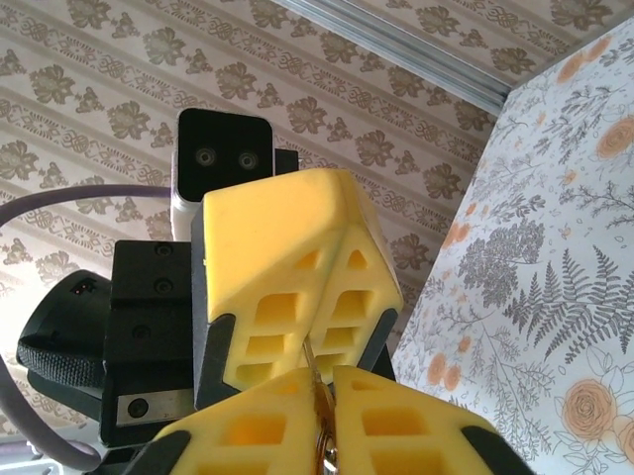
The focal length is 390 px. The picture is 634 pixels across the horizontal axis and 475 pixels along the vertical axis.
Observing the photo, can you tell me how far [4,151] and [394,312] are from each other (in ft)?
2.580

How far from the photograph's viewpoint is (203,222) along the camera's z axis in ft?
0.319

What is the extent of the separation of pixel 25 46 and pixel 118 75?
6.13 inches

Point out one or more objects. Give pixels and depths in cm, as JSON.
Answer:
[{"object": "key", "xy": [317, 387], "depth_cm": 8.0}]

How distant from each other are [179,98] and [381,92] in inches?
14.03

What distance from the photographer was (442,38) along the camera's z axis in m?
0.635

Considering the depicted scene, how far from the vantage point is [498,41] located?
0.587 meters

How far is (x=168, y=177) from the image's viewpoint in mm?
666

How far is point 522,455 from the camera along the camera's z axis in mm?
292

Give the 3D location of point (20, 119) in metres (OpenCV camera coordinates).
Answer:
(-0.504, -0.199, 0.643)

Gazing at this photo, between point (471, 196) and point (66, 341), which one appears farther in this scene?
point (471, 196)

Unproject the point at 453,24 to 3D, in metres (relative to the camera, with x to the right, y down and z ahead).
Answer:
(0.207, -0.331, 0.595)

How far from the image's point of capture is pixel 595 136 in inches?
14.68

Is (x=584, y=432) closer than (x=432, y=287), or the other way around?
(x=584, y=432)

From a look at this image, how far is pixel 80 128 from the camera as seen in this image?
0.652 metres

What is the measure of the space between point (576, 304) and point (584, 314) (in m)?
0.014

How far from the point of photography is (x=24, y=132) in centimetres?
64.3

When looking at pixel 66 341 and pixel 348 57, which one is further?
pixel 348 57
